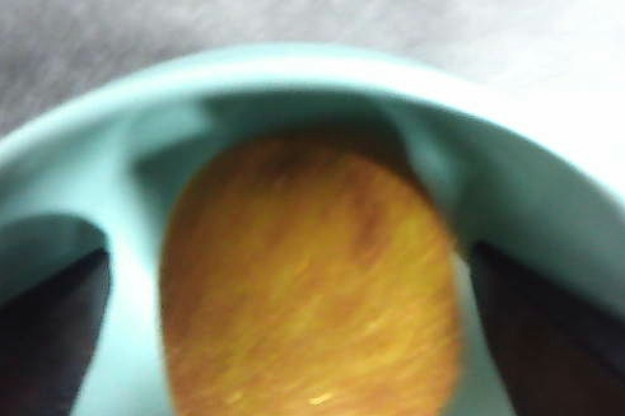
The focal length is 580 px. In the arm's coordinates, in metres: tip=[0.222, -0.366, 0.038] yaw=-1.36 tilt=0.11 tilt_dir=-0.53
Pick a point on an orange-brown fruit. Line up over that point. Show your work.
Orange-brown fruit: pixel (309, 289)
Where the gripper would land: (298, 261)
Gap right in the picture ≈ 0.000 m
Gap up in the picture ≈ 0.012 m (measured in the arm's xy plane; from this camera angle, the point appears below the landing spot)
Picture right, in the arm's axes = (cos(yaw), sin(yaw)) = (cos(-1.36), sin(-1.36)) = (0.209, -0.978)
Picture up, in the arm's axes = (-sin(yaw), cos(yaw)) = (0.978, 0.209)
Move = gap right × picture right + gap up × picture up = 0.000 × (0.209, -0.978) + 0.012 × (0.978, 0.209) = (0.012, 0.003) m
Goal = tip + move = (0.222, -0.366) + (0.012, 0.003) = (0.234, -0.363) m
Distance to move = √(0.012² + 0.003²) = 0.012 m
Lined up to begin with (within 0.02 m)? 0.012 < 0.02, so yes
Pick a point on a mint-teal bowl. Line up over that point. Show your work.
Mint-teal bowl: pixel (260, 78)
Where the gripper would land: (298, 261)
Gap right in the picture ≈ -0.007 m
Gap up in the picture ≈ 0.049 m
Picture right, in the arm's axes = (cos(yaw), sin(yaw)) = (cos(-1.36), sin(-1.36)) = (0.209, -0.978)
Picture up, in the arm's axes = (-sin(yaw), cos(yaw)) = (0.978, 0.209)
Move = gap right × picture right + gap up × picture up = -0.007 × (0.209, -0.978) + 0.049 × (0.978, 0.209) = (0.046, 0.017) m
Goal = tip + move = (0.222, -0.366) + (0.046, 0.017) = (0.268, -0.349) m
Distance to move = √(0.046² + 0.017²) = 0.049 m
Lined up to begin with (within 0.02 m)? 0.049 ≥ 0.02, so no
